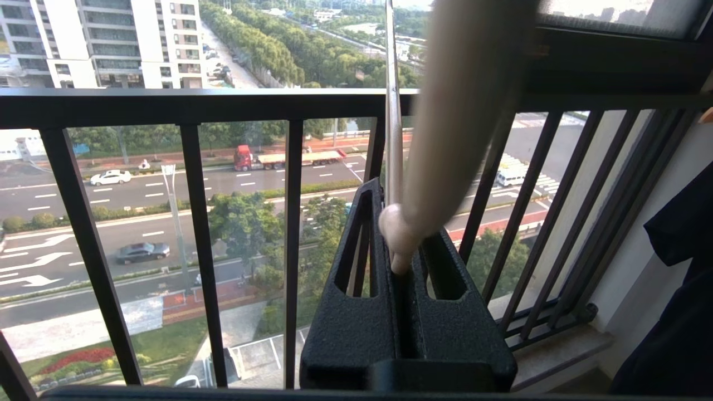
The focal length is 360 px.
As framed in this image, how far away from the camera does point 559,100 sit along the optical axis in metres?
0.55

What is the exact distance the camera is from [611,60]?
0.58 meters

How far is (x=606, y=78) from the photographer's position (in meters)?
0.58

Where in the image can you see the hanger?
(446,128)
